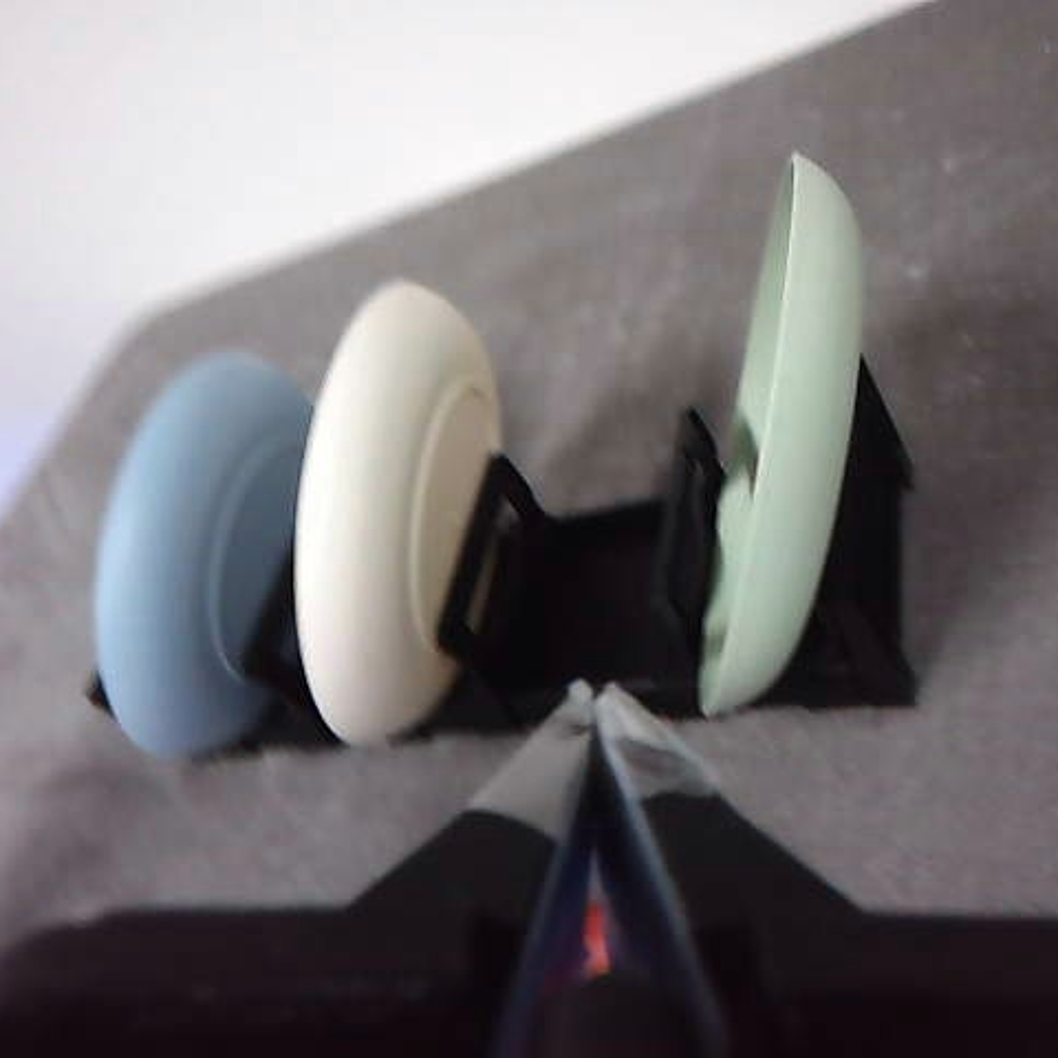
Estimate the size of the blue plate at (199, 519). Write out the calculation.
True size ≈ 18.7 cm
Edge pixels: (168, 754), (221, 356)
Size in the image = √((221 - 168)² + (754 - 356)²) = 402 px
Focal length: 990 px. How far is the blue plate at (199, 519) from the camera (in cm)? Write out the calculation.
Depth = focal length · true size / size in the image = 990 · 18.7 / 402 = 46.1 cm
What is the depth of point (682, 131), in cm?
72.4
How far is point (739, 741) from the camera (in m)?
0.404
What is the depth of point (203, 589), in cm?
44.1
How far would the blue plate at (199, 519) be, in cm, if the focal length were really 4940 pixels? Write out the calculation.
Depth = focal length · true size / size in the image = 4940 · 18.7 / 402 = 229.8 cm
